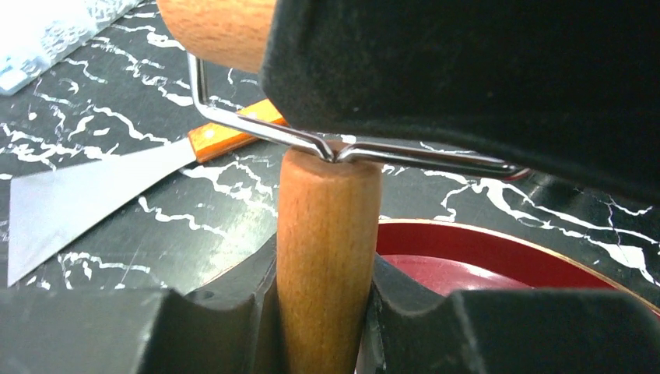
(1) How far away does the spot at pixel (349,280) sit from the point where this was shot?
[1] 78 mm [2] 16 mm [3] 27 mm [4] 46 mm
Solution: 1
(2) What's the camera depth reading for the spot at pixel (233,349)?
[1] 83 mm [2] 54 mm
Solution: 2
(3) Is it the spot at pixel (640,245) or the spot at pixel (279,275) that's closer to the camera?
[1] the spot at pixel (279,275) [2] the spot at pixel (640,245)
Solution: 1
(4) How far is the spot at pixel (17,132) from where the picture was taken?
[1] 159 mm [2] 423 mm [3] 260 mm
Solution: 3
